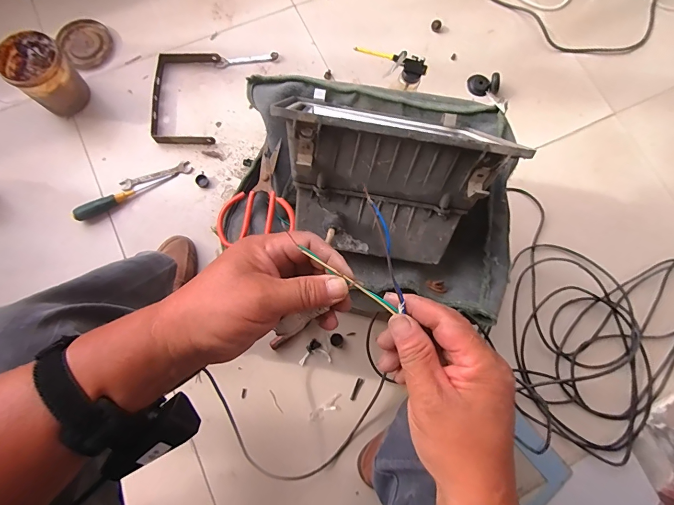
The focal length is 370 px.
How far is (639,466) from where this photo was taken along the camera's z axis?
0.766 m

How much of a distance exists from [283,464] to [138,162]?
0.707 meters

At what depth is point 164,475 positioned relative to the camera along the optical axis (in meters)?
0.691

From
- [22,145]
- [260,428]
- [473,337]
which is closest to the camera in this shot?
[473,337]

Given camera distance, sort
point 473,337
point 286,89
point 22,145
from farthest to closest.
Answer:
point 22,145 > point 286,89 > point 473,337

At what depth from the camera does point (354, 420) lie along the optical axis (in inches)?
28.69

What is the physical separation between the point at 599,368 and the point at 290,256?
801 mm

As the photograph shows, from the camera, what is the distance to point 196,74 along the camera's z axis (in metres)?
0.839

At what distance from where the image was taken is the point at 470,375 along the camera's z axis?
0.239 m

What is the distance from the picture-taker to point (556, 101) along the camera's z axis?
3.011ft

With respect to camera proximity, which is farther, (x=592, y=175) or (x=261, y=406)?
(x=592, y=175)

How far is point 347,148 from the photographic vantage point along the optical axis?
376 millimetres

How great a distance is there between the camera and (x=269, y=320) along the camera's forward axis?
0.247 meters

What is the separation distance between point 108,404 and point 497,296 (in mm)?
435

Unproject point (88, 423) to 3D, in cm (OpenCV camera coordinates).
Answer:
(-16.1, 11.0, 22.9)

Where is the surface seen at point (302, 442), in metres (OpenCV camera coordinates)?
(-0.071, 0.377, 0.728)

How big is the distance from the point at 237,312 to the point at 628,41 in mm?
1218

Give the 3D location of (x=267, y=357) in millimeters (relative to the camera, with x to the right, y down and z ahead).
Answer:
(-147, 217, 755)

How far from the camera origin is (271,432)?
73.2cm

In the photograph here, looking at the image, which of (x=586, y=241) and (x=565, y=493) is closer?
(x=565, y=493)

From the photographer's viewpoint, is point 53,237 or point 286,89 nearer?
point 286,89

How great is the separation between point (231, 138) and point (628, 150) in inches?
37.26

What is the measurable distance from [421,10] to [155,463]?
1.185 meters
